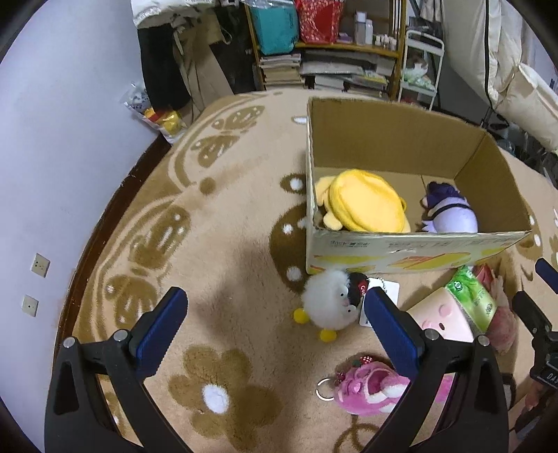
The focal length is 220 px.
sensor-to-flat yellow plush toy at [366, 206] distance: 18.5 cm
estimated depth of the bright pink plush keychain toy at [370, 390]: 12.0 cm
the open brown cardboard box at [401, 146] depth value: 21.5 cm
